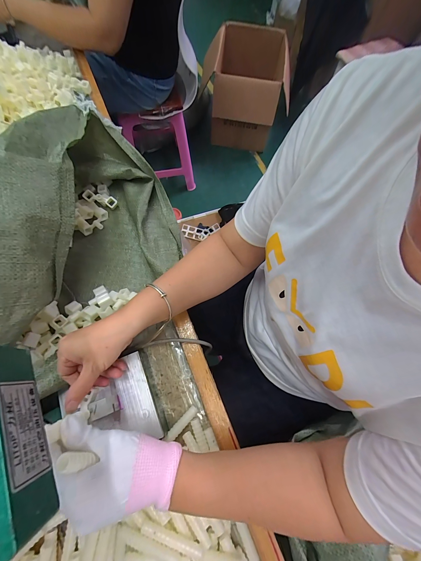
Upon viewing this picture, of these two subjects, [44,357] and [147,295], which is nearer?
[147,295]

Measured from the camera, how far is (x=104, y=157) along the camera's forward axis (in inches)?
20.13

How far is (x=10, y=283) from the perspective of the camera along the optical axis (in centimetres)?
27.3

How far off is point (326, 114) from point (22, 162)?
0.354 m

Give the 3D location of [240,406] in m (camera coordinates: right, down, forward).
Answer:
(0.057, 0.238, 0.443)

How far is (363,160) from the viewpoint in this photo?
19.5 cm

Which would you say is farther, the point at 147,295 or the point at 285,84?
the point at 285,84

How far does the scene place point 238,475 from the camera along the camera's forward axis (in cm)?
24.8

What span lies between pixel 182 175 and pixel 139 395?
49.06 inches

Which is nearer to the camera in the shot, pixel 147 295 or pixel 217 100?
pixel 147 295

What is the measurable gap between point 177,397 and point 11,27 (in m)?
1.152

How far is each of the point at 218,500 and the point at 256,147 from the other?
1721 millimetres

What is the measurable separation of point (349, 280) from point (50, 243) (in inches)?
14.52

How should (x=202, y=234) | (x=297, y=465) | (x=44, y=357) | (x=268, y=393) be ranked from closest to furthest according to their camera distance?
(x=297, y=465)
(x=44, y=357)
(x=268, y=393)
(x=202, y=234)

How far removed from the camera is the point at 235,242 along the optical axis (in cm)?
36.5

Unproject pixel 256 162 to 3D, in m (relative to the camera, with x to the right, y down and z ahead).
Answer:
(0.301, -0.777, 1.547)

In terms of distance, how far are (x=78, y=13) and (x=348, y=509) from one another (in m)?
1.094

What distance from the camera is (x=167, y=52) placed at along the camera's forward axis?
2.782 feet

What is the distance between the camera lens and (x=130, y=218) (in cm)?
49.9

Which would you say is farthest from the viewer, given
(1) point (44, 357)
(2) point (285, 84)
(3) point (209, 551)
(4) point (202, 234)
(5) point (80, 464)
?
(2) point (285, 84)

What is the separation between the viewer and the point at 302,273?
0.838 feet

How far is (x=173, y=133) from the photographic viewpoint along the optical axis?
4.811ft

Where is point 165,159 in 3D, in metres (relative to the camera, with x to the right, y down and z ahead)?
(-0.325, -0.876, 1.695)
